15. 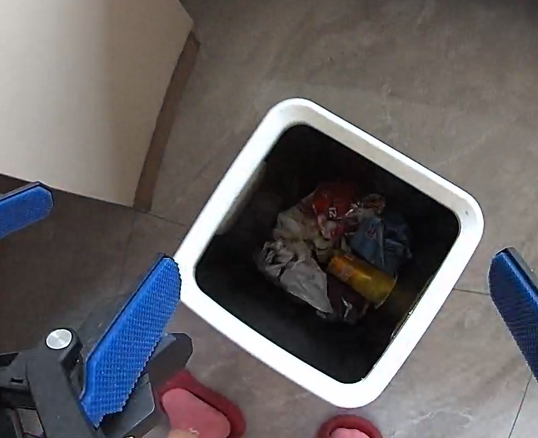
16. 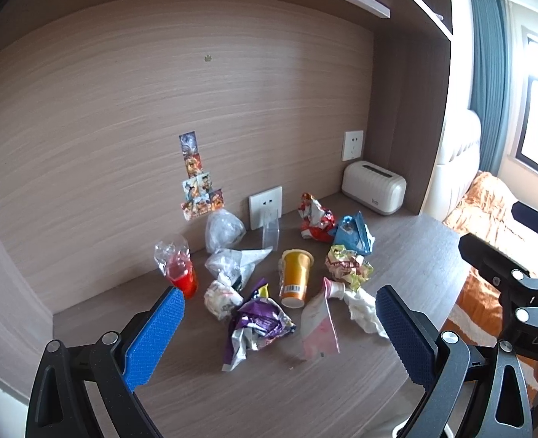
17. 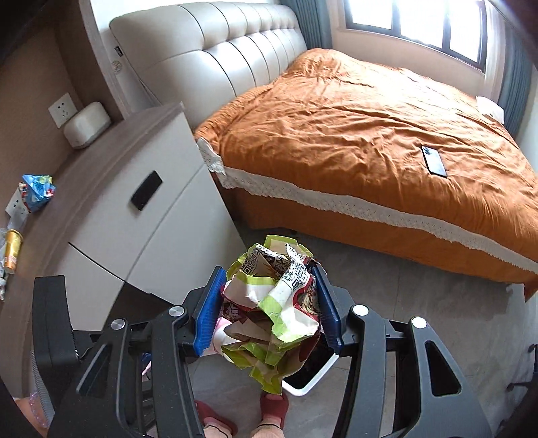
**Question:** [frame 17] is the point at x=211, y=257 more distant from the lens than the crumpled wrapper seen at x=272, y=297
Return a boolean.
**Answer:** true

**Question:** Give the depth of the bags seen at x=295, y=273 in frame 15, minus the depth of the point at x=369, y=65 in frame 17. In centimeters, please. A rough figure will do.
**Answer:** -71

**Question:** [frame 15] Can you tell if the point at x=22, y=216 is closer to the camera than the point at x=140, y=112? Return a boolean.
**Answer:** true

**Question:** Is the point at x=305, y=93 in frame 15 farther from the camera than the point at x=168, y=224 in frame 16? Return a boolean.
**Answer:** true

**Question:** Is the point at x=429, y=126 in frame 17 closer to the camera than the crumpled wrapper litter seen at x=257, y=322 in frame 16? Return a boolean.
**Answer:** false

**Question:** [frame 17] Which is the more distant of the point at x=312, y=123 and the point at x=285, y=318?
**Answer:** point at x=312, y=123

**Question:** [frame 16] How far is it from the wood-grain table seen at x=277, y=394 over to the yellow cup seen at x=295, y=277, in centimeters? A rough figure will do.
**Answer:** 19

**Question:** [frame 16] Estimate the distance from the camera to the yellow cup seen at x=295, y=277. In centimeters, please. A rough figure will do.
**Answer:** 37

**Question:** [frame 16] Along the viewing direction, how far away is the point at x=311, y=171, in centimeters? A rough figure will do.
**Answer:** 58

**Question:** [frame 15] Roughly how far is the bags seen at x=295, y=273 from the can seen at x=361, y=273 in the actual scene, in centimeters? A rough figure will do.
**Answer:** 9

